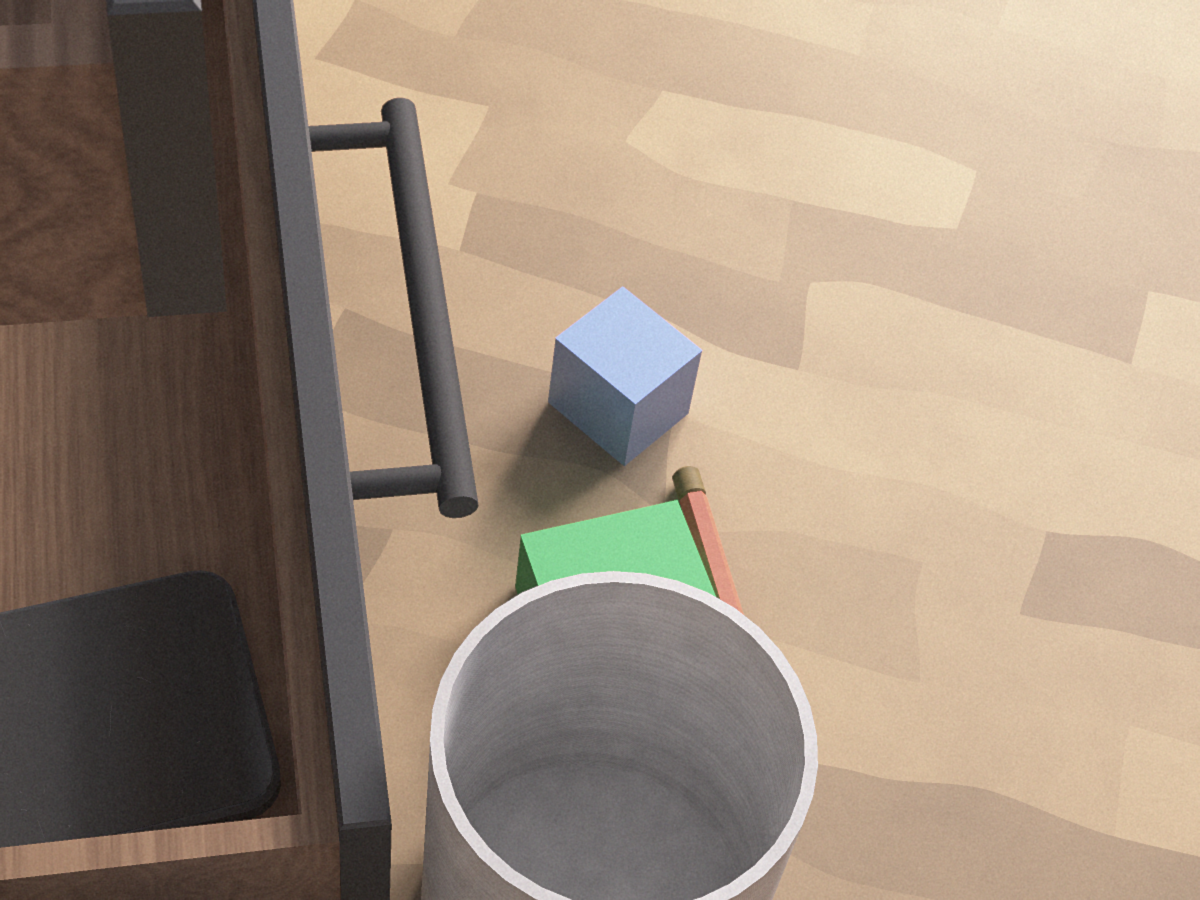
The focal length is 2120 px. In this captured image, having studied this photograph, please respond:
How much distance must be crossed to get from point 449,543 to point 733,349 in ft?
0.387

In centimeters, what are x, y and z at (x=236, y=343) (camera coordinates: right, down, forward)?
(-11.0, -3.2, 64.1)

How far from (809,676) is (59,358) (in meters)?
0.241

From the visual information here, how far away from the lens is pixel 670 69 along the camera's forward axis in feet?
2.467

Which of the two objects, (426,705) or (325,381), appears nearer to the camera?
(325,381)

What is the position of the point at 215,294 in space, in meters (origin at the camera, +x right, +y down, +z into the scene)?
(-0.058, -0.024, 0.323)

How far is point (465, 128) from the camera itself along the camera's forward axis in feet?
2.385

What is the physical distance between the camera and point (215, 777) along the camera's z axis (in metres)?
0.550

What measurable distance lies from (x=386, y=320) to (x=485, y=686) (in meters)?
0.188

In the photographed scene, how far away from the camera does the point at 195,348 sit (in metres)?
0.638

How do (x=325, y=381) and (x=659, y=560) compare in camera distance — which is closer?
(x=325, y=381)

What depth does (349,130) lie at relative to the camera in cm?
64.7

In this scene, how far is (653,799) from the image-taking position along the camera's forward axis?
586 millimetres

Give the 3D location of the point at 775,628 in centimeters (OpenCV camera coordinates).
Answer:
(5.2, 5.2, 62.5)

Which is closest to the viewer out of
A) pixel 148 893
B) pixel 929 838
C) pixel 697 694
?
pixel 148 893

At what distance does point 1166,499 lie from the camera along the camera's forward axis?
2.181ft

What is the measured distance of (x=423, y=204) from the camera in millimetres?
632

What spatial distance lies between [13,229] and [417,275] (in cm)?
31.2

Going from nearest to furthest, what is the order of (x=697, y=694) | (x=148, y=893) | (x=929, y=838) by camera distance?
(x=148, y=893)
(x=697, y=694)
(x=929, y=838)

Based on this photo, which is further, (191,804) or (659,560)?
(659,560)

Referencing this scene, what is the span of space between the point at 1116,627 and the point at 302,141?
28.0 centimetres

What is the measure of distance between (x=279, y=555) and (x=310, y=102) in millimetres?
238

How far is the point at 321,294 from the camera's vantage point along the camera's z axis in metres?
0.575
